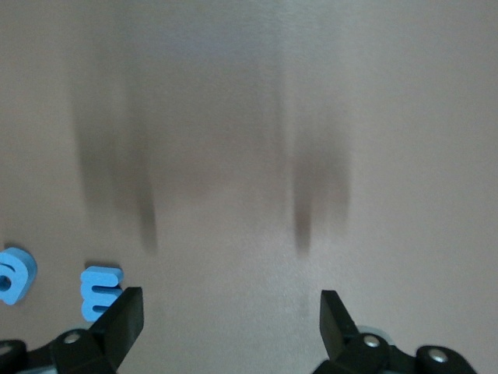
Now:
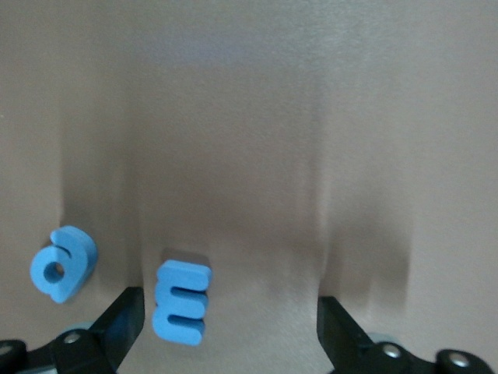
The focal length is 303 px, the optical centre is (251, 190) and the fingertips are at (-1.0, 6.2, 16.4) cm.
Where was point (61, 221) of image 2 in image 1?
[5, 244]
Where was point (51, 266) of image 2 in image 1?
[1, 279]
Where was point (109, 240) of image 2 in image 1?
[44, 256]
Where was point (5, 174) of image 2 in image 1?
out of view
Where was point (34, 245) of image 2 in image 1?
out of view
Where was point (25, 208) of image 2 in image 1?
out of view
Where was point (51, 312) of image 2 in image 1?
[7, 311]
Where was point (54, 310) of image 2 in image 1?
[8, 310]
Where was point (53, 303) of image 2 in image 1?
[6, 305]
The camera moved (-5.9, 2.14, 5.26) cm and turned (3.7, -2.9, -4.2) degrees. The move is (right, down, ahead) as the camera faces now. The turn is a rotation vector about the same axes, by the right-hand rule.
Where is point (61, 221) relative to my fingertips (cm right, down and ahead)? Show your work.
In image 1: (5, 244)
Lens distortion: small
With the camera's turn undone = (5, 244) rotated by (-3.7, 2.9, 4.2) degrees = (23, 245)
Disparity in x = 23 - 61 = -38 px
Pixels from centre = 23 - 251 = -228 px
Depth = (focal length * move right - pixels from centre * move ahead) / disparity = (303 * (-5.9) - (-228) * 5.26) / (-38) = (-1787.7 - (-1199.28)) / (-38) = -588.42 / (-38) = 15.5 cm
Right of the camera ≈ -9.9 cm
Down from the camera ≈ 1.6 cm
Offset = (right, down, depth) - fingertips = (-9.9, 1.6, 15.5) - (-1.0, 6.2, 16.4) = (-8.9, -4.6, -0.9) cm
Would the fingertips close on that exact spot? no
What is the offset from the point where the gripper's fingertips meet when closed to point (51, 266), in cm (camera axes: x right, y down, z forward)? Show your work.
In image 1: (1, 279)
Lens distortion: small
With the camera's turn undone = (1, 279) rotated by (-3.7, 2.9, 4.2) degrees = (15, 279)
Disparity in x = 15 - 51 = -36 px
Pixels from centre = 15 - 251 = -236 px
Depth = (focal length * move right - pixels from centre * move ahead) / disparity = (303 * (-5.9) - (-236) * 5.26) / (-36) = (-1787.7 - (-1241.36)) / (-36) = -546.34 / (-36) = 15.2 cm
Right of the camera = (x - centre x) * depth / focal length = (51 - 251) * 15.2 / 303 = -10.0 cm
Down from the camera = (y - centre y) * depth / focal length = (266 - 190) * 15.2 / 303 = 3.8 cm
Offset = (right, down, depth) - fingertips = (-10.0, 3.8, 15.2) - (-1.0, 6.2, 16.4) = (-9.0, -2.4, -1.2) cm
Would the fingertips close on that exact spot? no
